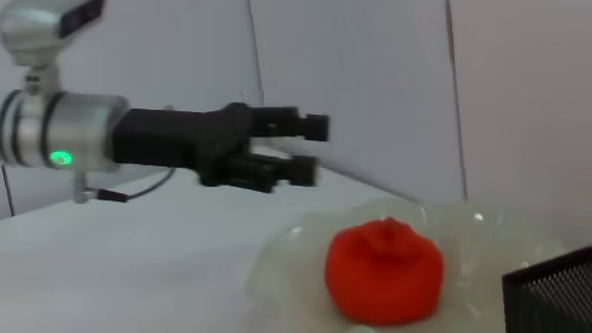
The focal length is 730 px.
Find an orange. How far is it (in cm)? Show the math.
Position in the image: (384, 270)
Endpoints: (324, 272), (443, 272)
Size in pixels = 443 - 324 = 119 px
Physical size ≈ 8.3 cm
Depth = focal length · physical size / size in pixels = 730 · 8.3 / 119 = 50.9 cm
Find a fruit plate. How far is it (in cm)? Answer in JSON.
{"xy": [297, 270], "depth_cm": 57.8}
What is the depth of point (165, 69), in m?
0.93
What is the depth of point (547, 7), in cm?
54.6
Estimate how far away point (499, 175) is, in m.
0.63
